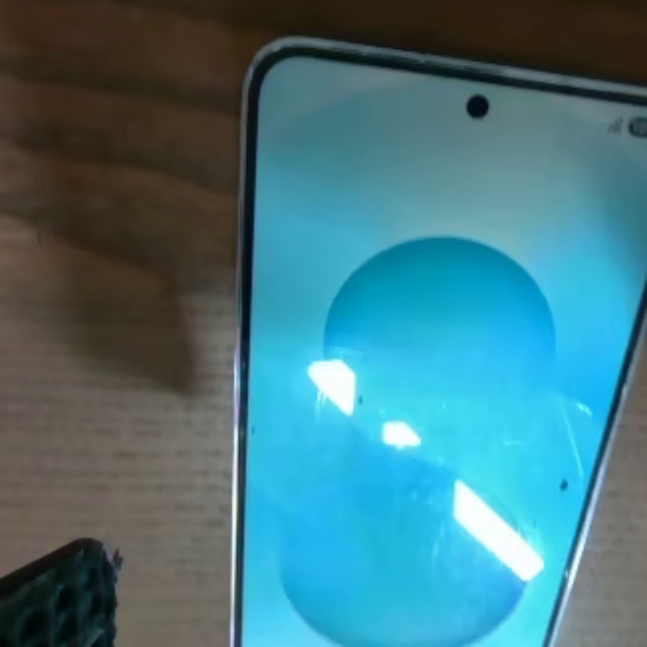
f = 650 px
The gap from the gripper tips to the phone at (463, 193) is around 61 millimetres.
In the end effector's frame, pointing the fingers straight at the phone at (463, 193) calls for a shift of 7 millimetres right and 50 millimetres up.
